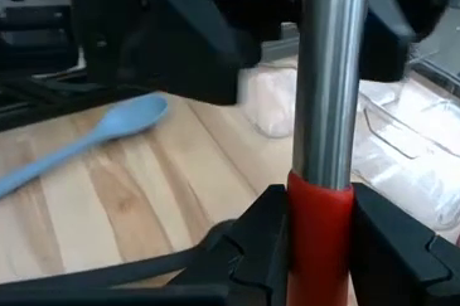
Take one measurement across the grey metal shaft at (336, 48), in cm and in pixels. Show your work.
Physical size ≈ 1.3 cm
Edges: (301, 45), (358, 50)
Apparent size = √((358 − 301)² + (50 − 45)²) = 57 px
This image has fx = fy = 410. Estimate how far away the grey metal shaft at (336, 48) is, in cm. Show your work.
Depth = focal length × physical size ÷ apparent size = 410 × 1.3 ÷ 57 = 9.4 cm
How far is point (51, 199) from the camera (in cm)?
40.2
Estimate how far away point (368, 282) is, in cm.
8.4
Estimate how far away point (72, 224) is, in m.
0.381
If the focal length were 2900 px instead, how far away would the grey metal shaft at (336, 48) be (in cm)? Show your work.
Depth = focal length × physical size ÷ apparent size = 2900 × 1.3 ÷ 57 = 66.1 cm
